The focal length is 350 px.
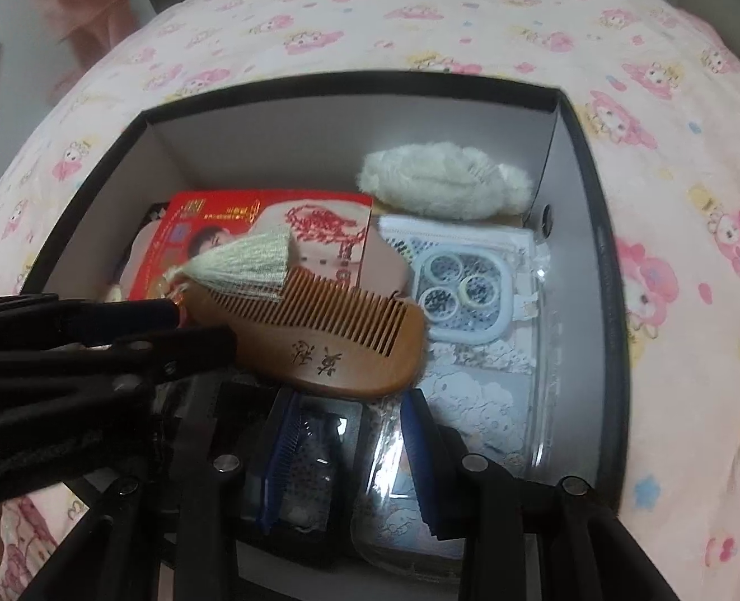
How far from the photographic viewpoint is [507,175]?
178 mm

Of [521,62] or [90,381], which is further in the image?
[521,62]

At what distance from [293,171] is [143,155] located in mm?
127

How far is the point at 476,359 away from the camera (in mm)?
142

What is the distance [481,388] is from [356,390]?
0.052 metres

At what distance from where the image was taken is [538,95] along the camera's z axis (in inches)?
5.77

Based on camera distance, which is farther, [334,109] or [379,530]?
[334,109]

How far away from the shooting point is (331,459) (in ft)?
0.427

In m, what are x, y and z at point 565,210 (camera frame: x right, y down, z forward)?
(0.098, -0.045, 0.149)

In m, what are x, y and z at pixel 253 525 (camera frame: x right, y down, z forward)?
(-0.025, 0.049, 0.061)

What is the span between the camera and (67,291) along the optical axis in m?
0.170

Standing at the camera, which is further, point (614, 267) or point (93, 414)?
point (614, 267)

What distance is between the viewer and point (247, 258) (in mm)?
164

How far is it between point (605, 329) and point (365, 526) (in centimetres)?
11.5

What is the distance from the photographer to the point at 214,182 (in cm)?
26.3

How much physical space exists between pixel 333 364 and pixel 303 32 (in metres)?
0.505

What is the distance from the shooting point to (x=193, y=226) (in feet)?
0.625
